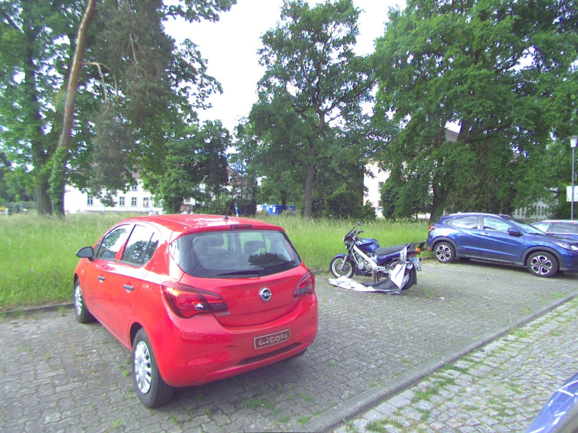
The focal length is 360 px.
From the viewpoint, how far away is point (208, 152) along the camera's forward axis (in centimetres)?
5090

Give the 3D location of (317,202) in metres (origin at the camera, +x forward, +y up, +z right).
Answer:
(38.52, 1.50, 3.06)

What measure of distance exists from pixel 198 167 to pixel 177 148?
6768 millimetres

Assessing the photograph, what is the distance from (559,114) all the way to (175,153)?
141ft

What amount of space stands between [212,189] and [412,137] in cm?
2690

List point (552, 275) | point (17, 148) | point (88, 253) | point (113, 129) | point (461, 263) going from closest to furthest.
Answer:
point (88, 253) < point (552, 275) < point (461, 263) < point (113, 129) < point (17, 148)

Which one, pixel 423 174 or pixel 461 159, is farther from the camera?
pixel 423 174

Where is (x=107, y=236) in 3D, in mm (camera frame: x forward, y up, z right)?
(4296, -227, -2203)

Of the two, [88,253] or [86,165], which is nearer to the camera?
[88,253]

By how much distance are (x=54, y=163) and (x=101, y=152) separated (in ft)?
14.6

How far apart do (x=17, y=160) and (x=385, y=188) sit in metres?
43.7

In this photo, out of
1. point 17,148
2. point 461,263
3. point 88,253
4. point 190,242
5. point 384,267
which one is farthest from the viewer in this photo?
point 17,148

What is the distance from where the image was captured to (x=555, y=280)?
8816 millimetres

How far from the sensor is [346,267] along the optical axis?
817 centimetres

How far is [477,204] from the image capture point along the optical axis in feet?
174

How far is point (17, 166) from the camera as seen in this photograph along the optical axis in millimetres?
21618

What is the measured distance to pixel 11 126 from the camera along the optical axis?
68.8 ft

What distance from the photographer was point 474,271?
976cm

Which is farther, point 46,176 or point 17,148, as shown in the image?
point 17,148

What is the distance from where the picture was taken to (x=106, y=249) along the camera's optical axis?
14.1 ft

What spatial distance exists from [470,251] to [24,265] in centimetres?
1115

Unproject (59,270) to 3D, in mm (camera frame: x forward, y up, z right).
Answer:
(5886, -866, -3823)

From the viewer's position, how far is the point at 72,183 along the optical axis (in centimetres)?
2684
